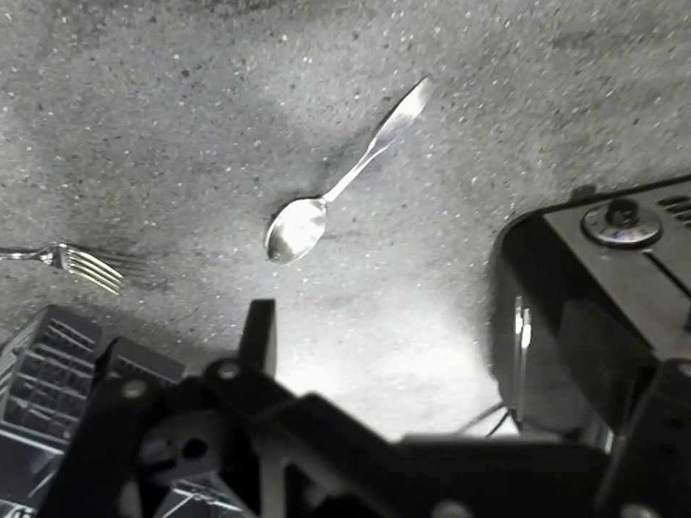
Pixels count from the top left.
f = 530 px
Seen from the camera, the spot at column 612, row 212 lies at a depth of 15.8 inches.
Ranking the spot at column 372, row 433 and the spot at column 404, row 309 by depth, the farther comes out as the spot at column 404, row 309.
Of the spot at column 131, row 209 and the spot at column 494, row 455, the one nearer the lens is the spot at column 494, row 455.
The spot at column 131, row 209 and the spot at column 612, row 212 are 13.8 inches apart.
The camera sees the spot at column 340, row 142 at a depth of 14.4 inches.
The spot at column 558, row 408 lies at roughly 16.5 inches from the camera.
